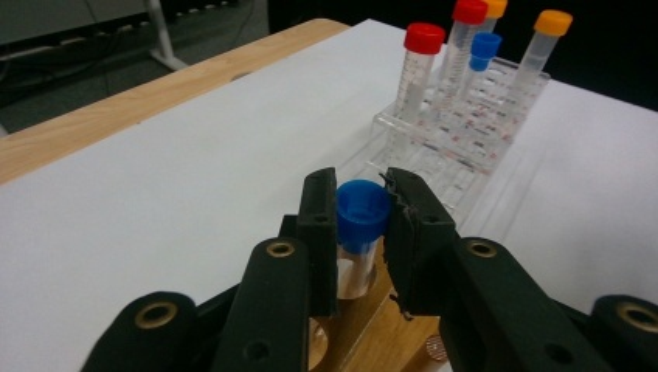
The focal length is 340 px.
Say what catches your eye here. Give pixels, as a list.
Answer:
- clear tube [362, 213]

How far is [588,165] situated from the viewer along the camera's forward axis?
313 mm

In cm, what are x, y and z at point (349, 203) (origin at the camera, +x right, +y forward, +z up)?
(0.6, 9.2, -0.5)

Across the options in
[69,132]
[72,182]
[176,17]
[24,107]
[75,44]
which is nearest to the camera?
[72,182]

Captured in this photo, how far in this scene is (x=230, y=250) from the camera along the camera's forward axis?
0.732ft

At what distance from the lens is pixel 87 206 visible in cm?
24.0

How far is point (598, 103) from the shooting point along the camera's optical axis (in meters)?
0.40

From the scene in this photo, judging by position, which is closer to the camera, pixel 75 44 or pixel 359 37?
pixel 359 37

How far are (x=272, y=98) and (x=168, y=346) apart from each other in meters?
0.33

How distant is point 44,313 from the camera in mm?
186

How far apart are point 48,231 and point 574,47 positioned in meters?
0.87

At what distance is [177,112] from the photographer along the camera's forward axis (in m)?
0.33

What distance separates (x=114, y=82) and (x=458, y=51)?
169.9 centimetres

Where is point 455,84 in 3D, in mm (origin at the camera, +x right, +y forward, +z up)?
(97, 258, 79)

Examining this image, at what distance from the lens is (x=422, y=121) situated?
0.720 feet

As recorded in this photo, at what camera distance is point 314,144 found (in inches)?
12.11

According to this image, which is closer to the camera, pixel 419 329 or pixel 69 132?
pixel 419 329

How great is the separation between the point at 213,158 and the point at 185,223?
70mm
